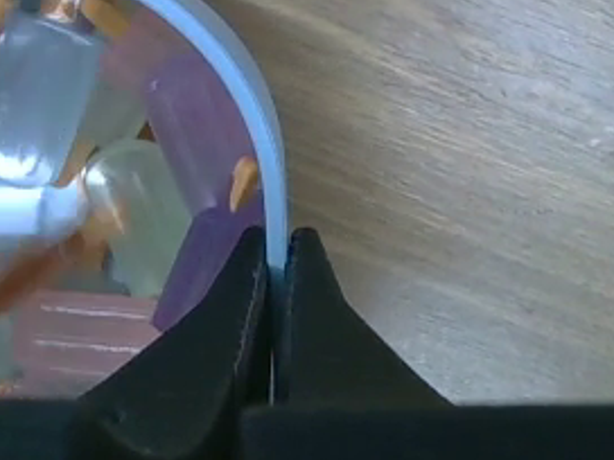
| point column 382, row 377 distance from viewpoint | 9cm |
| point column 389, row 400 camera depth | 8cm |
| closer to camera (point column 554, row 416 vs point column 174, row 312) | point column 554, row 416 |
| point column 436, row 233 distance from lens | 17cm |
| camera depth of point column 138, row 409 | 8cm |
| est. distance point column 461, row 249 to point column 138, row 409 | 10cm |
